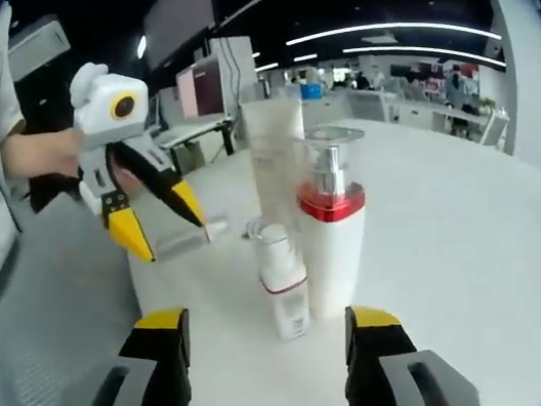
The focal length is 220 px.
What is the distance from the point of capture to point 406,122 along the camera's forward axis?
1.889m

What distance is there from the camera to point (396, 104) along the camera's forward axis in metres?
1.911

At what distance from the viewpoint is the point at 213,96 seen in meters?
0.696

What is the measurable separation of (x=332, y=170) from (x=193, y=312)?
21.1 centimetres

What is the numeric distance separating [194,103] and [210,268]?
75.5 centimetres

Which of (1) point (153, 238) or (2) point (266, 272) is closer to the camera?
(2) point (266, 272)

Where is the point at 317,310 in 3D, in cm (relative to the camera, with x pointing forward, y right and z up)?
(17.9, 4.3, -9.8)

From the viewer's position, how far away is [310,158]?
0.127m

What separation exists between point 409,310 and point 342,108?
8.617ft

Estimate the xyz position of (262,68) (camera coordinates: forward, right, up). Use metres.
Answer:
(4.910, -0.186, 3.540)

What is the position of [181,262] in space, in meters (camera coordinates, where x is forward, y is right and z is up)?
(0.293, -0.131, -0.087)

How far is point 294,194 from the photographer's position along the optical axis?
15.5cm

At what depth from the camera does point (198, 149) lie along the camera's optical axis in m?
1.953

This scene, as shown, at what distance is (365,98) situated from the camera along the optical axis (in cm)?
170.7

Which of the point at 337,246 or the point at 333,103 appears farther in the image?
the point at 333,103

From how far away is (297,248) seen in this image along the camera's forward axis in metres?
0.129

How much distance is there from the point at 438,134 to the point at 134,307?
114.5 cm

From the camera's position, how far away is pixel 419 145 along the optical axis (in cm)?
60.6

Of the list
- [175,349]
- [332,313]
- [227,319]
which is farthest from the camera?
[227,319]

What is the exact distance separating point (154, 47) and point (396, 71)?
5030 millimetres

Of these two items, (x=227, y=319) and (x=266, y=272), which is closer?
(x=266, y=272)

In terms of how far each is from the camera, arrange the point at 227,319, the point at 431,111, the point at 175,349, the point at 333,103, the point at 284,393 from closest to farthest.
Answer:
the point at 175,349 < the point at 284,393 < the point at 227,319 < the point at 431,111 < the point at 333,103

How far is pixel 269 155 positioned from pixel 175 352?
13.5cm
